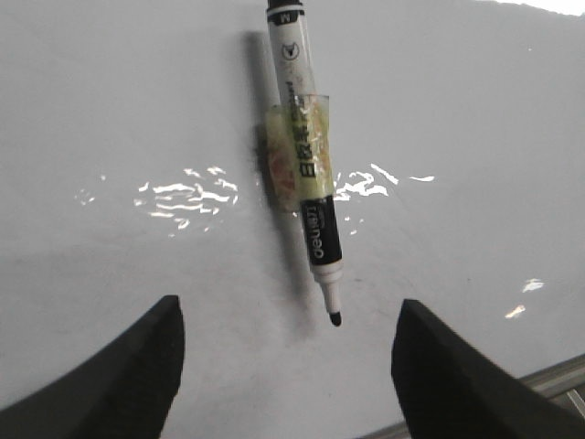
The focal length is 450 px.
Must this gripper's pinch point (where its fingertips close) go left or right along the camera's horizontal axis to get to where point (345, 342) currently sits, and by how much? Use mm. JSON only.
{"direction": "right", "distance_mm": 26}

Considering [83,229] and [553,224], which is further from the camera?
[553,224]

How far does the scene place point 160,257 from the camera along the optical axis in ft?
0.591

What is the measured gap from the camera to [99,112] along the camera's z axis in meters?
0.166

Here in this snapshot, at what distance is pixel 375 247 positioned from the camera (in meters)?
0.228

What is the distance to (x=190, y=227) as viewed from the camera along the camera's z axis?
0.184 metres

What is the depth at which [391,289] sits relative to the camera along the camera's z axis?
235 millimetres

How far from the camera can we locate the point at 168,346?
0.095m

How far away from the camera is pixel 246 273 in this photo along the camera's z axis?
197 mm

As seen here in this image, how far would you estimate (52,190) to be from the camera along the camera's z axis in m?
0.161

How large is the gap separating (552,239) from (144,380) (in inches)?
11.09

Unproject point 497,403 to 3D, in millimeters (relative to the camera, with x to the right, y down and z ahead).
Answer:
(32, 32, 72)

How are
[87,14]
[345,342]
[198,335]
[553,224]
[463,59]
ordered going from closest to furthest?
[87,14] → [198,335] → [345,342] → [463,59] → [553,224]

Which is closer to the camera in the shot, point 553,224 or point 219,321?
point 219,321

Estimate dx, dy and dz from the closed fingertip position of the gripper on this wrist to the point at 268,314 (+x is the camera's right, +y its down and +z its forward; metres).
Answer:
(-0.011, 0.018, 0.088)

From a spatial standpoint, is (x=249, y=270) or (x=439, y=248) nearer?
(x=249, y=270)

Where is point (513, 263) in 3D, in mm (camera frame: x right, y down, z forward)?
(133, 38, 275)

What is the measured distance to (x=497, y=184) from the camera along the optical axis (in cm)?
26.4

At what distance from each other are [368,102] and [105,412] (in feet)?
0.606

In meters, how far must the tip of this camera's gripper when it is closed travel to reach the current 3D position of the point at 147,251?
0.084

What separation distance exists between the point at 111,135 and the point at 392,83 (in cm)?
13.5

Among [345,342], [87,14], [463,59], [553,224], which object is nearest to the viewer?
[87,14]

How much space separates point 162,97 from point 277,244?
79 millimetres

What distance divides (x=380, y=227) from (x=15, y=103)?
0.164 metres

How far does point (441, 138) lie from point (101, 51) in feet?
0.554

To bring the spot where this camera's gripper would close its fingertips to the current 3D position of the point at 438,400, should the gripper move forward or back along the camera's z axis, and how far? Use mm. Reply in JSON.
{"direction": "back", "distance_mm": 29}

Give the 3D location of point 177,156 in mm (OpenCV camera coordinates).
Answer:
(-46, -18, 180)
